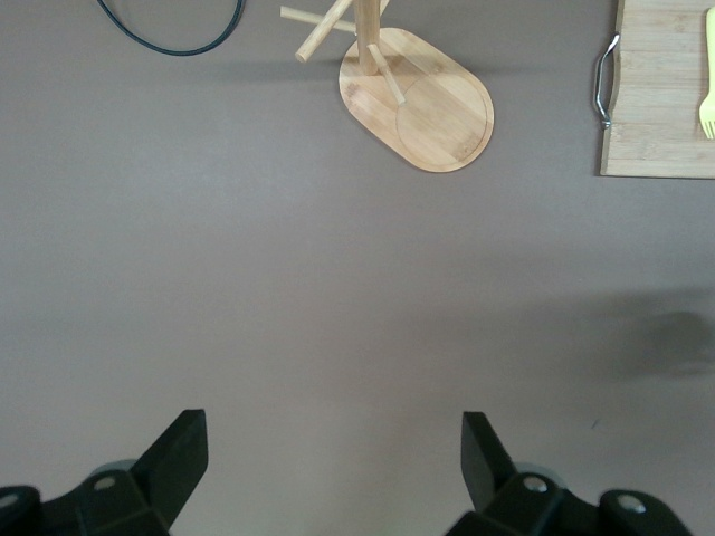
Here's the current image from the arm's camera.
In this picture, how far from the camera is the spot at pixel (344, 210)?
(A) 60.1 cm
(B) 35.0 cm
A

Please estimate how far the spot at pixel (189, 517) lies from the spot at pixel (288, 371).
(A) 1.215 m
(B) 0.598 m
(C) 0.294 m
C

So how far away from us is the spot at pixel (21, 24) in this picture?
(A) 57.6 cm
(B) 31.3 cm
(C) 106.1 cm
A

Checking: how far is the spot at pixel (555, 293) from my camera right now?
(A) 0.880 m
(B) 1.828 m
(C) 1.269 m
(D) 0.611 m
D

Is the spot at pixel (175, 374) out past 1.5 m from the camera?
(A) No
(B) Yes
A

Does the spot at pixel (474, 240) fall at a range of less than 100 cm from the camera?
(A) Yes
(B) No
A

